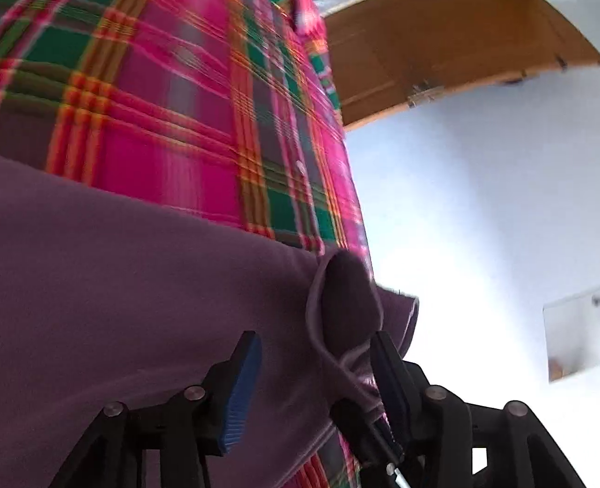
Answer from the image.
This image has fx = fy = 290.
1. How far is the purple garment seen at (111, 285) to the spot at (390, 72)? Reply in plain English.
Taking depth into account, the purple garment seen at (111, 285) and the spot at (390, 72) are 1.415 m apart.
2. How far is the spot at (397, 430) to the spot at (380, 362)? Reply in plain English.
Taking depth into account, the spot at (397, 430) and the spot at (380, 362) are 0.029 m apart.
3. How far is the spot at (409, 78) to the spot at (273, 353)? Reply in plain English.
Taking depth into account, the spot at (409, 78) and the spot at (273, 353) are 1.320 m apart.
4. How far is the spot at (466, 328) to the spot at (142, 413)? Reply in plain English.
Taking depth into account, the spot at (466, 328) and the spot at (142, 413) are 1.419 m apart.
5. Could you estimate how far the purple garment seen at (111, 285) is from the camera? Reply in plain English.
The estimated depth of the purple garment seen at (111, 285) from the camera is 0.086 m.
6. From the camera's point of view, is the spot at (142, 413) or the spot at (409, 78) farther away? Reply in plain English.
Looking at the spot at (409, 78) and the spot at (142, 413), the one further back is the spot at (409, 78).
7. Less than 0.04 m from the camera: is that where the spot at (397, 430) is?
No.
8. what is distance of the spot at (390, 72) to the camera
Reply in plain English.
Along the camera's viewing axis, the spot at (390, 72) is 1.128 m out.
